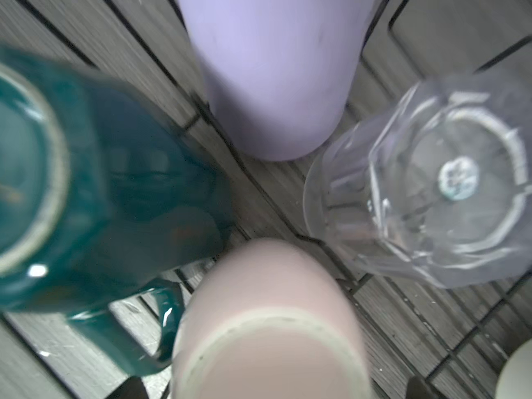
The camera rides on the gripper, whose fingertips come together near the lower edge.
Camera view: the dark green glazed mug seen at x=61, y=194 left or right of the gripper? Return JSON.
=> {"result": "left"}
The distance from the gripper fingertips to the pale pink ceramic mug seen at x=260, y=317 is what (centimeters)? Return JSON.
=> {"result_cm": 3.5}
